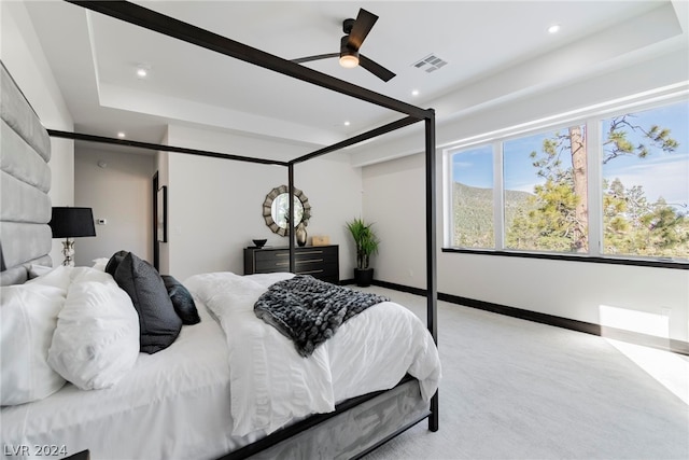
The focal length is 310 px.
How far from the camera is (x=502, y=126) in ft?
13.4

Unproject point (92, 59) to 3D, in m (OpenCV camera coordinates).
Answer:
(-2.18, -1.47, 2.67)

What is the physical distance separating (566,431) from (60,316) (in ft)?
8.45

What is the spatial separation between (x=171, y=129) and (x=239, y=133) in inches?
37.2

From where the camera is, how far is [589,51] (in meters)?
3.00

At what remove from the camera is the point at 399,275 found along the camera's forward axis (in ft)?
19.3

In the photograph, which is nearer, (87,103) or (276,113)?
(87,103)

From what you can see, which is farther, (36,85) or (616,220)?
(616,220)

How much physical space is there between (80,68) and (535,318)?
18.1 ft

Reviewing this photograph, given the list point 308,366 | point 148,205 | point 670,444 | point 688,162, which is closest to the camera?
point 308,366

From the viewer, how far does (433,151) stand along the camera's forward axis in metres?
1.91

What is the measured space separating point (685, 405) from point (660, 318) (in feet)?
4.15

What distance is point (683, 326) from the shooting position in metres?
2.86

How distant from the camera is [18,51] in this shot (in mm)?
1860

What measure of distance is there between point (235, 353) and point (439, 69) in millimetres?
3636

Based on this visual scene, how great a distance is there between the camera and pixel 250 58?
1229mm

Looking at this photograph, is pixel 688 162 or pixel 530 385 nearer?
pixel 530 385

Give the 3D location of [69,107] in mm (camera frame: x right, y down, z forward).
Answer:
(-3262, -1456, 3672)

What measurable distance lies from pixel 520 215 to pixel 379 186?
8.99 feet

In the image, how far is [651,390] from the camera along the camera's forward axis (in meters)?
2.24

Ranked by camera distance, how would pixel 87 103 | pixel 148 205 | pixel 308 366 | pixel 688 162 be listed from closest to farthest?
pixel 308 366 < pixel 688 162 < pixel 87 103 < pixel 148 205

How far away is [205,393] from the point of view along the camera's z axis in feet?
3.87

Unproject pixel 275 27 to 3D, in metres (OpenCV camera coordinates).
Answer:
(-0.63, -1.84, 2.81)
